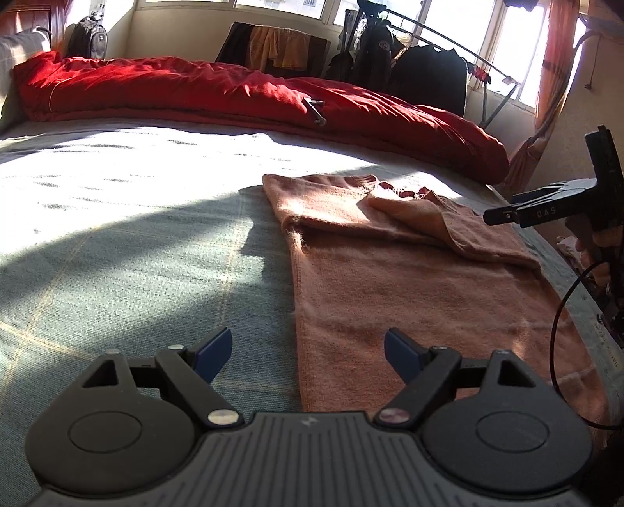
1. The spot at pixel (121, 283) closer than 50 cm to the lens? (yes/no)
yes
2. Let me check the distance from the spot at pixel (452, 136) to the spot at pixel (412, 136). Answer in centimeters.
16 cm
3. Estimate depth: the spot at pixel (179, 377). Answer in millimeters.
77 mm
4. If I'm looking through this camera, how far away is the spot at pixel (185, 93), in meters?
0.61 m
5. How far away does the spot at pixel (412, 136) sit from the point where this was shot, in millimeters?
777 mm
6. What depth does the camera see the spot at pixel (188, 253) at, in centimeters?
26 cm
